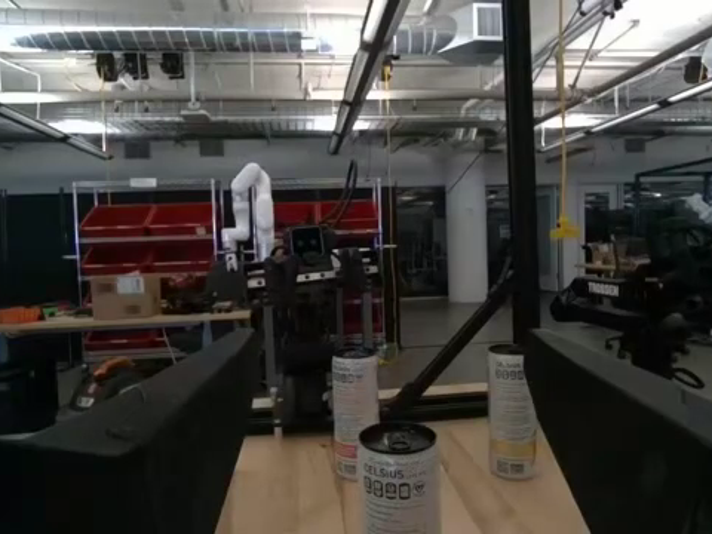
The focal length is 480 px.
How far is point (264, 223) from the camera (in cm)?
250.0
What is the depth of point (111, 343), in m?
4.146
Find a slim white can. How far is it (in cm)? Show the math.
Location: (513, 424)
Opposite edges: (513, 346), (513, 478)
Size in the image = 478 - 346 = 132 px
Physical size: about 16.0 cm
Distance = focal length * physical size / size in the image = 480 * 16.0 / 132 = 58.2 cm
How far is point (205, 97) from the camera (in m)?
4.350
